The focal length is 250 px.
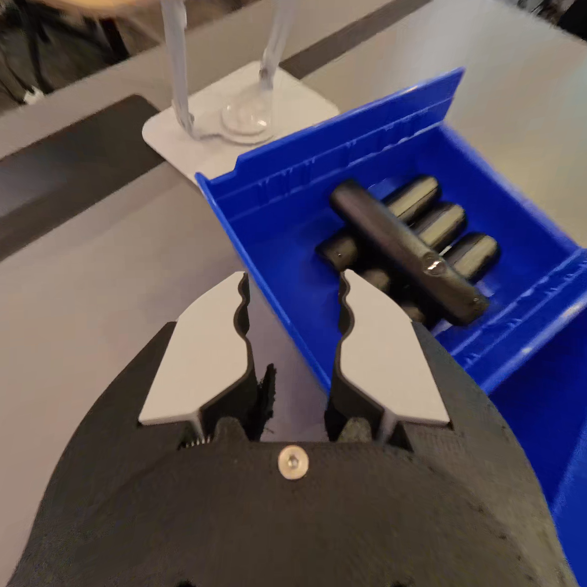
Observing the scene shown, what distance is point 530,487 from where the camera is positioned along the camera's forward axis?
0.160ft

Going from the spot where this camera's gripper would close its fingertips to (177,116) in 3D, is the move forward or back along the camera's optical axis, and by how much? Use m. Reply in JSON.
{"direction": "forward", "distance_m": 0.138}

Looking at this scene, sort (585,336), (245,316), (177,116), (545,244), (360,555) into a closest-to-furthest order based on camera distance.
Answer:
(360,555), (245,316), (585,336), (545,244), (177,116)

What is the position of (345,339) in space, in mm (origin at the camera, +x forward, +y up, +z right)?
(83, -16, 17)

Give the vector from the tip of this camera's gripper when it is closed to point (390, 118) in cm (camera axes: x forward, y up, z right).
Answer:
(9.0, 15.5, 9.2)

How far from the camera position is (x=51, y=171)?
279 mm

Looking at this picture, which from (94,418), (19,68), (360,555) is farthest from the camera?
(19,68)

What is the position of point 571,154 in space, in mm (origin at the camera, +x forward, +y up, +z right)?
(363, 204, 410)

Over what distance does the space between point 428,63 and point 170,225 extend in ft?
1.624

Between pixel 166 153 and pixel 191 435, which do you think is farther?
pixel 166 153

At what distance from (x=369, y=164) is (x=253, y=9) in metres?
0.410

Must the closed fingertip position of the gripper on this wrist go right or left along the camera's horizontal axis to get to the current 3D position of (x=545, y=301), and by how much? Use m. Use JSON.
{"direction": "right", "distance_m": 0.191}

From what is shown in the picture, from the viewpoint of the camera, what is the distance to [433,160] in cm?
30.2

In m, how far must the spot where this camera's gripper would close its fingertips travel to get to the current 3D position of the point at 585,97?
0.645

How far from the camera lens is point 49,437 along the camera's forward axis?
0.196m

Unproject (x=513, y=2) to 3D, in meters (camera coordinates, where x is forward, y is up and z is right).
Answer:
(1.673, 1.976, 1.494)

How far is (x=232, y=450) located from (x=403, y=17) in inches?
27.72

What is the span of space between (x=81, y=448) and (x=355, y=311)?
0.284 feet

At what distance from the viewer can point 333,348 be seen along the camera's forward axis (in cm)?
23.9

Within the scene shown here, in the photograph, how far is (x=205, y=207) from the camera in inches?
11.09

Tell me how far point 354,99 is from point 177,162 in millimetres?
274

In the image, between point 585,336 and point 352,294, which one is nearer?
point 352,294

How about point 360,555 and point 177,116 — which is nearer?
point 360,555

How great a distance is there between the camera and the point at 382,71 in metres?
0.393

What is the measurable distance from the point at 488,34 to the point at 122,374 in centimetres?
75.6

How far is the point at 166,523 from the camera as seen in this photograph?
4.1 centimetres

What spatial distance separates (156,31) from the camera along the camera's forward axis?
1.585 metres
